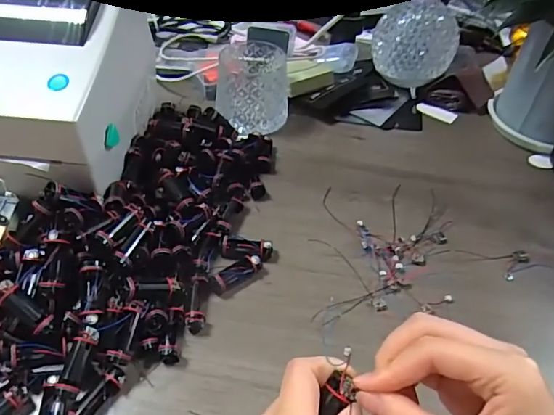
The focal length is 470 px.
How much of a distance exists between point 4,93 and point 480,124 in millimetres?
533

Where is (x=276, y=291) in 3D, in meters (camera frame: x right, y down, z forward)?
(-0.001, 0.074, 0.415)

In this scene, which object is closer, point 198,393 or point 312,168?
point 198,393

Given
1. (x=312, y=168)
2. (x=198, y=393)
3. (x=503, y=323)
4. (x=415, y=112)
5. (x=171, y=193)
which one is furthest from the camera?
(x=415, y=112)

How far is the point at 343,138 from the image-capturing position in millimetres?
575

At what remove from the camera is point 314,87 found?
0.604 metres

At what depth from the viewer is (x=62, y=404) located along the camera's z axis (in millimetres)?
330

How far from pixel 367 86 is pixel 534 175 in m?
0.223

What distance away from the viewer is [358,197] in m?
0.503

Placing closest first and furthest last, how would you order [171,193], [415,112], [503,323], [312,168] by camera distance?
1. [503,323]
2. [171,193]
3. [312,168]
4. [415,112]

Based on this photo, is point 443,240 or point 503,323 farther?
point 443,240

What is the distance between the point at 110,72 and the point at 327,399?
332 millimetres

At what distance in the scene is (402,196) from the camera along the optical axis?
50.6cm

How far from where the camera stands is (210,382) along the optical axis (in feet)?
1.163

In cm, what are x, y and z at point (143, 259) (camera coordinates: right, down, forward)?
(-11.0, 4.3, 37.9)

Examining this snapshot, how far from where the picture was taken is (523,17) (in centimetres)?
49.8

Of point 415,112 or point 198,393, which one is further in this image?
point 415,112

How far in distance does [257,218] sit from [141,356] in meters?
0.175

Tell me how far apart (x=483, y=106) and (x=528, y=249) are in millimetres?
223

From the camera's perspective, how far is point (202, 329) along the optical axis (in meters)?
0.384

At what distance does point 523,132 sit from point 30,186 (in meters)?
0.533

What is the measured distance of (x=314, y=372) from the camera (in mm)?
245

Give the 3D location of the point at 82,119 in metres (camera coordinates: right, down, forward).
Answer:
(-0.159, -0.072, 0.375)
